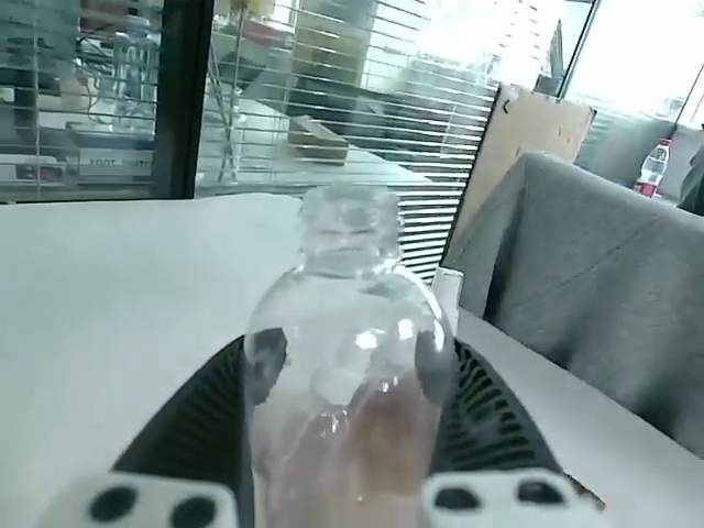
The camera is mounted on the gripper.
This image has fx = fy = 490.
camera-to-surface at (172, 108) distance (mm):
714
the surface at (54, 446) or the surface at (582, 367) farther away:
surface at (582, 367)
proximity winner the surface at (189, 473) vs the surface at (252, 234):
surface at (189, 473)
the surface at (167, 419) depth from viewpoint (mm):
90
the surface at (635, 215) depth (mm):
444
